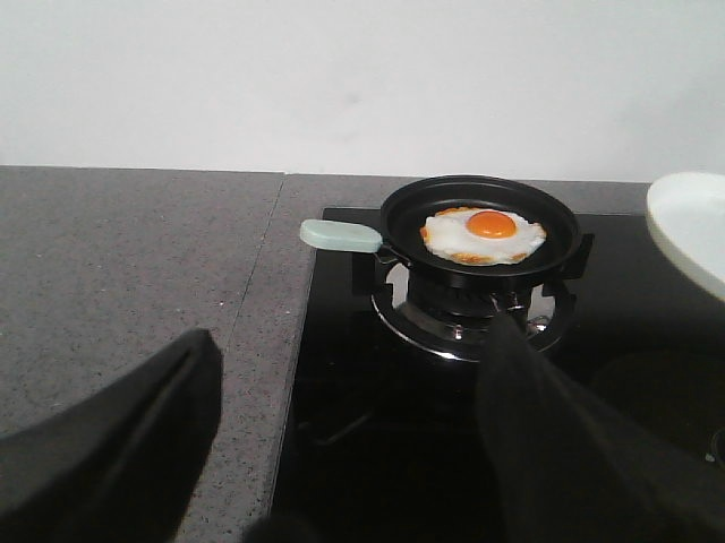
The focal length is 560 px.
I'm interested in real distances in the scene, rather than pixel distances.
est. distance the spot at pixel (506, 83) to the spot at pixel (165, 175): 44.7 cm
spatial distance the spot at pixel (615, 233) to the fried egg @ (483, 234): 22.9 cm
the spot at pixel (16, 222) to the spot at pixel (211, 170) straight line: 23.2 cm
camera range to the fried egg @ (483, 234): 47.2 cm
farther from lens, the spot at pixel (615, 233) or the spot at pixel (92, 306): The spot at pixel (615, 233)
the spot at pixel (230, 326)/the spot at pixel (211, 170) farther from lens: The spot at pixel (211, 170)
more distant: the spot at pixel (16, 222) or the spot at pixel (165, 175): The spot at pixel (165, 175)
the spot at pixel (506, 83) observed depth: 67.2 cm
